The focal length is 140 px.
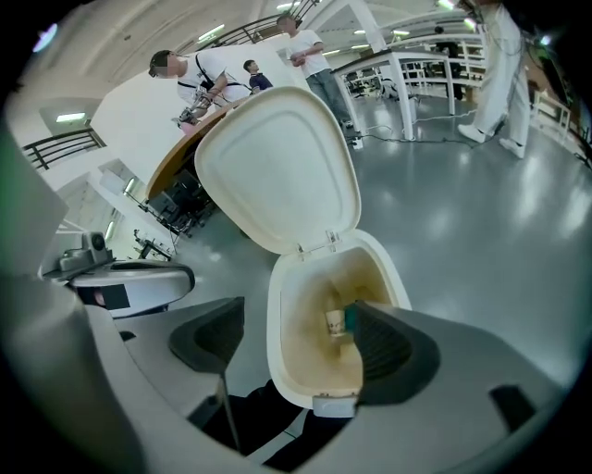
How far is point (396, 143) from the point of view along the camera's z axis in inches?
35.40

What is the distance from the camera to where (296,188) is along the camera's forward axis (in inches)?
7.30

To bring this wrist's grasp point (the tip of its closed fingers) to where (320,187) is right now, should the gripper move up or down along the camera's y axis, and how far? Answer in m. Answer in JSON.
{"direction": "up", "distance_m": 0.118}

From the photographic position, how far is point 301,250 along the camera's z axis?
25.5 centimetres

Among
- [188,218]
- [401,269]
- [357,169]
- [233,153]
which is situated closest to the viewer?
[233,153]

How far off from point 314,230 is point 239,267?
92.5cm

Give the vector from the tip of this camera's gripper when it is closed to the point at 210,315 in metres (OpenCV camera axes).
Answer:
(-0.032, -0.017, -0.056)

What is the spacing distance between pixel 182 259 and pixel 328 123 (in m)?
2.340

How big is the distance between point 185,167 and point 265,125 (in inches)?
39.79

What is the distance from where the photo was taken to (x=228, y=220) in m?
1.504

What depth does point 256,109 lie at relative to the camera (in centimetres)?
11.4

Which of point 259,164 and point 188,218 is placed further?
point 188,218

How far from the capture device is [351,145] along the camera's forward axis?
117.2 cm

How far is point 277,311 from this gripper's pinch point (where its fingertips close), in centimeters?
13.1

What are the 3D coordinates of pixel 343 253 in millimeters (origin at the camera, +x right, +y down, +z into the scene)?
(81, 33, 238)

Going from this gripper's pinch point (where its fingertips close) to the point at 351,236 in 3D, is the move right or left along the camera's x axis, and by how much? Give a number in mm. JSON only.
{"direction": "right", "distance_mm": 96}

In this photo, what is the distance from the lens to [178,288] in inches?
3.42

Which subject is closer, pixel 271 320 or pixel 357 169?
pixel 271 320

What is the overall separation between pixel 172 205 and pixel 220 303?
8.806 feet

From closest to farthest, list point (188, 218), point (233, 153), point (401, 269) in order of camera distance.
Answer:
point (233, 153) < point (401, 269) < point (188, 218)

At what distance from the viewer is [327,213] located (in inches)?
8.37

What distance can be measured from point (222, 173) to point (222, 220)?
1.661m

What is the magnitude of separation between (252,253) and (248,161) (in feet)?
2.997

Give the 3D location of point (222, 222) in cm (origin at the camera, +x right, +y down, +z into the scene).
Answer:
(-91.8, -14.8, 157.0)

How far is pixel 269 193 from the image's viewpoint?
189mm

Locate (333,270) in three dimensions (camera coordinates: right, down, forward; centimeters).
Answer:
(7.6, 7.6, 28.5)

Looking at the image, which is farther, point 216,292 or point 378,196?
point 216,292
